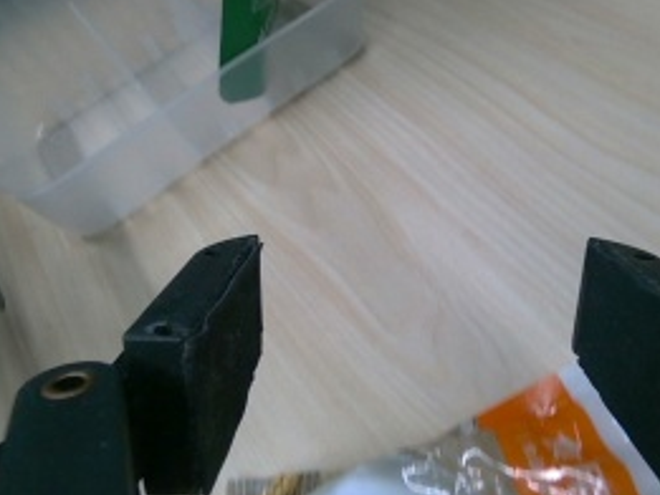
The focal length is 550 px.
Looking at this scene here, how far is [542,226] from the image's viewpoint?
0.243 m

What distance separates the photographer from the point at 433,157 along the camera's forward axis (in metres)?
0.282

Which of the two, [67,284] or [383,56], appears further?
[383,56]

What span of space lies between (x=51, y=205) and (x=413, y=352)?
196 millimetres

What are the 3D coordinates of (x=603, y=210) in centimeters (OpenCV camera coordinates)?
(12.2, -1.6, 23.8)

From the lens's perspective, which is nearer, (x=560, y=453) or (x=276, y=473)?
(x=560, y=453)

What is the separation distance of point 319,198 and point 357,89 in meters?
0.082

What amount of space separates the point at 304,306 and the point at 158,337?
0.622ft

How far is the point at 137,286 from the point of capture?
0.293 metres

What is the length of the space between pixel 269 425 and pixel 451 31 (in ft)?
0.825

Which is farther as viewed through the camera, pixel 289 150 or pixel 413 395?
pixel 289 150

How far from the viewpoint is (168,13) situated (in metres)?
0.387

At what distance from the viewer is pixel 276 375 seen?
0.795 ft

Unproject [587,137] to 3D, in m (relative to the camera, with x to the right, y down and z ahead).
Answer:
(0.127, -0.054, 0.261)

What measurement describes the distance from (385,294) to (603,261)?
0.529ft

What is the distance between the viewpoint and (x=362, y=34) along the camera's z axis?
0.329 metres

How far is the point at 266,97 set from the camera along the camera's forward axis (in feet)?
1.040

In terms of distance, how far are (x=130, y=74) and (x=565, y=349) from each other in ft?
1.098

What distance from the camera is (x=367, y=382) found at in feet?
0.748

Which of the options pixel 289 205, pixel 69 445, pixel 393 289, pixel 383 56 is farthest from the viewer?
pixel 383 56

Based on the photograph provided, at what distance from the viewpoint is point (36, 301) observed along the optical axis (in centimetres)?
30.8

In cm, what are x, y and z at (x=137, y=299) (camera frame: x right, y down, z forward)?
(-9.7, 2.6, 28.8)

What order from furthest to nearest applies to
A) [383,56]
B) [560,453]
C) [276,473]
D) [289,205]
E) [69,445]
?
1. [383,56]
2. [289,205]
3. [276,473]
4. [560,453]
5. [69,445]
